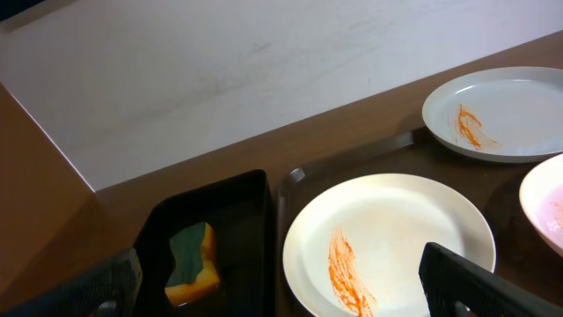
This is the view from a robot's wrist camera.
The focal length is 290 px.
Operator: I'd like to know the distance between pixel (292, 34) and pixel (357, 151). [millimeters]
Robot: 268 mm
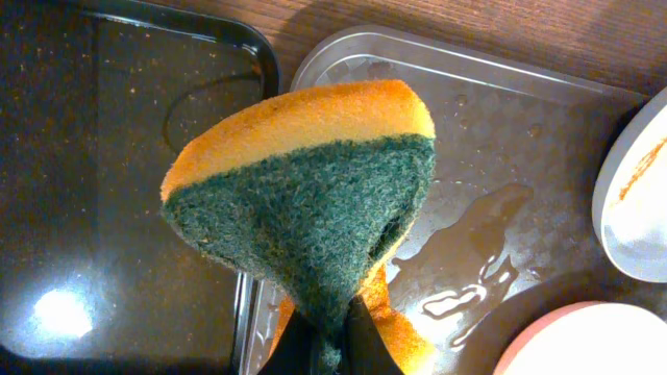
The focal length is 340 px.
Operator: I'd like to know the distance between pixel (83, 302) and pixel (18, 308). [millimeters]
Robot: 39 mm
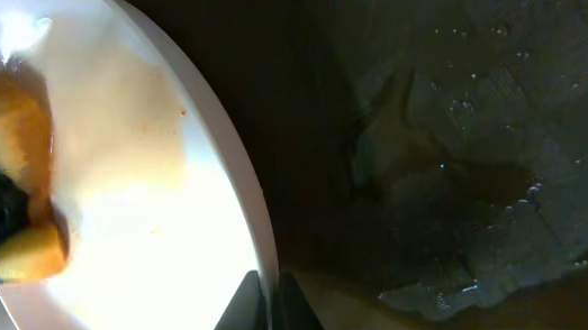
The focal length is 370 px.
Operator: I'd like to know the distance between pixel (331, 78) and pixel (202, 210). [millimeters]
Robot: 58 mm
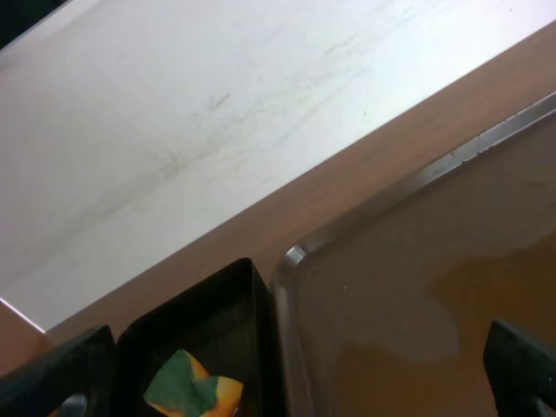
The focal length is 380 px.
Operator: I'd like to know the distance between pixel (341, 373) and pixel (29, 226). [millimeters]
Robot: 580 mm
